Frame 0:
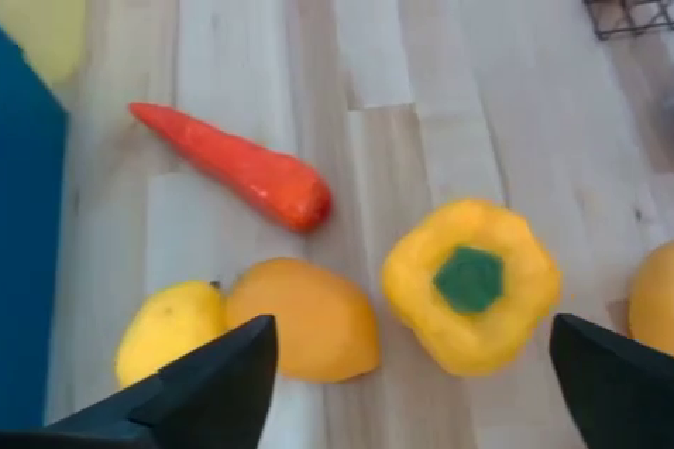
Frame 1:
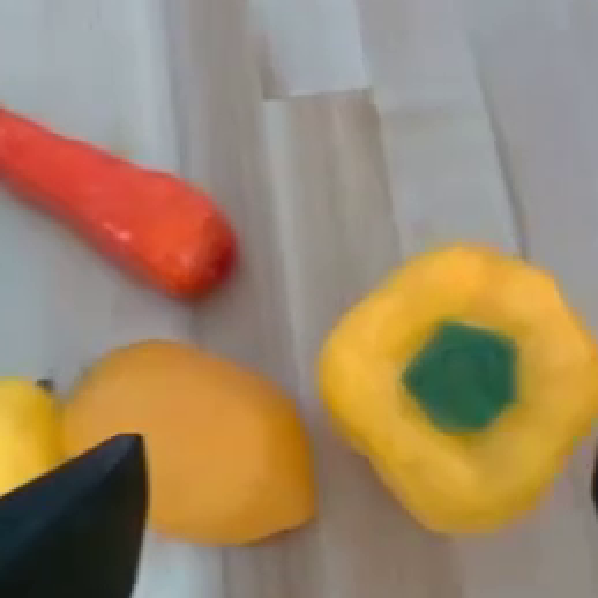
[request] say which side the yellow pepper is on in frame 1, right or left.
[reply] right
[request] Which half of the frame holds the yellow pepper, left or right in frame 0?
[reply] right
